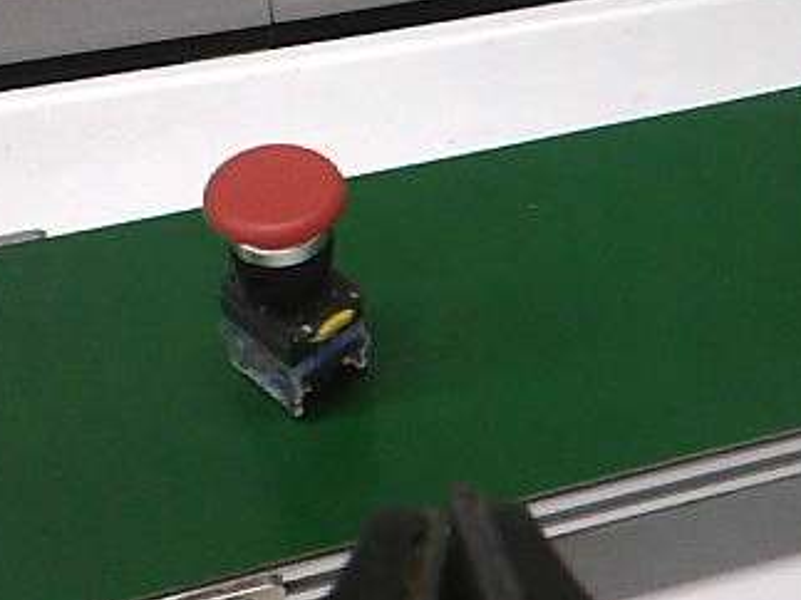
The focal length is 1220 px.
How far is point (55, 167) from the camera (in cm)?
55.0
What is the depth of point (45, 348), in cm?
39.0
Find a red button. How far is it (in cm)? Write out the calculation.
Pixel: (276, 194)
Edges: (204, 197), (343, 197)
Size in the image = 343 − 204 = 139 px
True size ≈ 3.6 cm
Distance = focal length × true size / size in the image = 1220 × 3.6 / 139 = 31.6 cm
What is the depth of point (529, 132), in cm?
57.0
